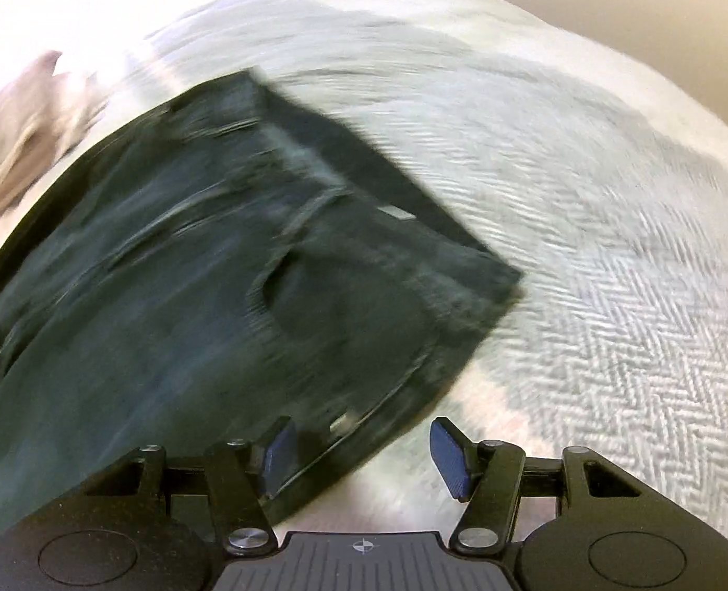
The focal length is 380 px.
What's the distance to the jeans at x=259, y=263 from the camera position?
The range from the camera to the jeans at x=259, y=263 is 0.221 m.
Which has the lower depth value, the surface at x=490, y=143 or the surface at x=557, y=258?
Checking the surface at x=490, y=143 against the surface at x=557, y=258, the one with less depth is the surface at x=557, y=258.
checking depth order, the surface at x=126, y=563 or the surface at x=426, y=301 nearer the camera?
Of the surface at x=126, y=563 and the surface at x=426, y=301, nearest the camera position is the surface at x=126, y=563.
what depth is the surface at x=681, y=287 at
Seen from the camera, the surface at x=681, y=287 lies at a depth of 0.188 m.
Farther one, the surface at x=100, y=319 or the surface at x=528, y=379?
Looking at the surface at x=100, y=319 and the surface at x=528, y=379, the one further back is the surface at x=100, y=319.
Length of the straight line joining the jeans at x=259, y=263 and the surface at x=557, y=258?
The actual distance between the jeans at x=259, y=263 and the surface at x=557, y=258 is close to 0.175 m.
